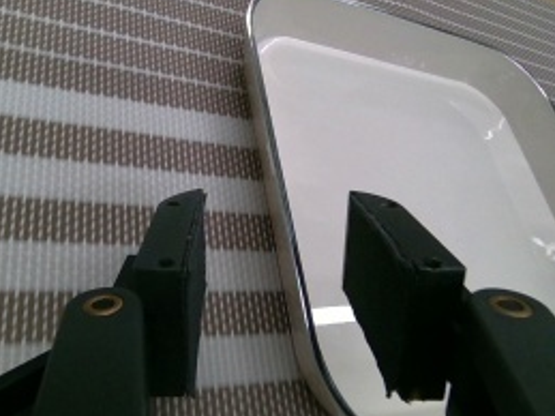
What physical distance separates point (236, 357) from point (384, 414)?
0.130 ft

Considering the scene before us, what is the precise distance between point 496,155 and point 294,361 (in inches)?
5.67

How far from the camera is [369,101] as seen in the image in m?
0.18

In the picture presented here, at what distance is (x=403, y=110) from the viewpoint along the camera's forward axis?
19.3 cm

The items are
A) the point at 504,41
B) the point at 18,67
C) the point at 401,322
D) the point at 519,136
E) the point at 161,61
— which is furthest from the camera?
the point at 504,41

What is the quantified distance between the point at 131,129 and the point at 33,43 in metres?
0.04

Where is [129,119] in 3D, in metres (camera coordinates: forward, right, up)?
(0.125, -0.041, 0.025)

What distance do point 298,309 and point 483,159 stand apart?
0.432 feet

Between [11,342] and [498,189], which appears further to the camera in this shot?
[498,189]

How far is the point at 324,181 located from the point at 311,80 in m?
0.04

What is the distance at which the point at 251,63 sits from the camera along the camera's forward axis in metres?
0.14

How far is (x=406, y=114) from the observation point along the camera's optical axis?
0.19 metres

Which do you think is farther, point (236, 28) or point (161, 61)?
point (236, 28)

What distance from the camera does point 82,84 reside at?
0.12m

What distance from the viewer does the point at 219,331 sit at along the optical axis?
112 mm

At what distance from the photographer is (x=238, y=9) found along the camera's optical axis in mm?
171

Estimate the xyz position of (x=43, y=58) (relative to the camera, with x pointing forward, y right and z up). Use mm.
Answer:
(120, -64, 41)

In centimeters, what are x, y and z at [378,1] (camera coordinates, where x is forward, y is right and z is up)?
(22.5, 4.7, 9.9)

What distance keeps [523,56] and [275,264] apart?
22.7 cm

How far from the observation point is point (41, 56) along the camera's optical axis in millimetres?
120

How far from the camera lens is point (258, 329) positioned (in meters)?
0.12

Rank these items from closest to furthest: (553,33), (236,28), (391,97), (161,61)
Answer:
(161,61), (236,28), (391,97), (553,33)
